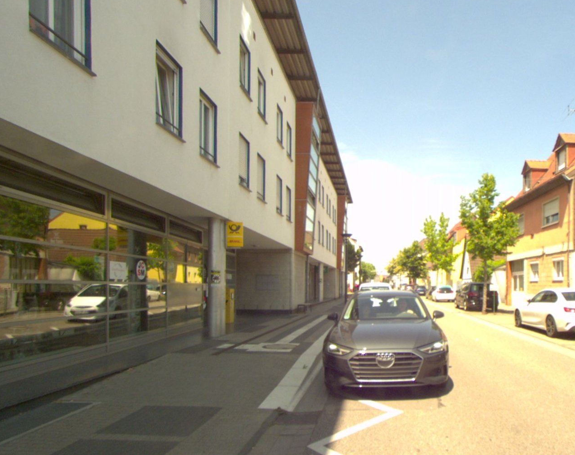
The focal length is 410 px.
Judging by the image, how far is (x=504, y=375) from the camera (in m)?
6.51

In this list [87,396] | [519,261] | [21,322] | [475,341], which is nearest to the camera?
[87,396]

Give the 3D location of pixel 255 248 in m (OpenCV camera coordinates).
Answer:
(-1.19, 0.97, 18.38)

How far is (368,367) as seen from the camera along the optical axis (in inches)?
196

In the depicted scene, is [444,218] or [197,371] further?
[444,218]

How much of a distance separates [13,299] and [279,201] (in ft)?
37.0

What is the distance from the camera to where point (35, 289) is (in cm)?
736

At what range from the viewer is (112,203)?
878 centimetres

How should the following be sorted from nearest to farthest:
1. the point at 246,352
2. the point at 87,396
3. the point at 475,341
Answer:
the point at 87,396 < the point at 246,352 < the point at 475,341

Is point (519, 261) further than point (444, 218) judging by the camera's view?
No

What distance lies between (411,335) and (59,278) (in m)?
5.92

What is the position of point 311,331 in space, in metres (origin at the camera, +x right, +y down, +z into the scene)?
(0.80, 3.27, 12.78)

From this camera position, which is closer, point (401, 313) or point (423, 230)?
point (401, 313)

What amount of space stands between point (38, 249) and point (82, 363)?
1.98 metres

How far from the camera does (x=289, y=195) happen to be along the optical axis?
1919 centimetres

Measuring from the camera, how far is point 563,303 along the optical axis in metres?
10.0

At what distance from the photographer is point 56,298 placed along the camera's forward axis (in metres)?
7.70

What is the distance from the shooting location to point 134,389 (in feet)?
21.4

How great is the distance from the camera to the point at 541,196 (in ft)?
70.9

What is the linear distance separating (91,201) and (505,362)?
8.74 meters

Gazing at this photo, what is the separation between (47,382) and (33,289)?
5.43ft

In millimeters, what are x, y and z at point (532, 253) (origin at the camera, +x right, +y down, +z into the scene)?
(14975, 1427, 22734)

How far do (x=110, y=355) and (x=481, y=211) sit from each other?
17484mm
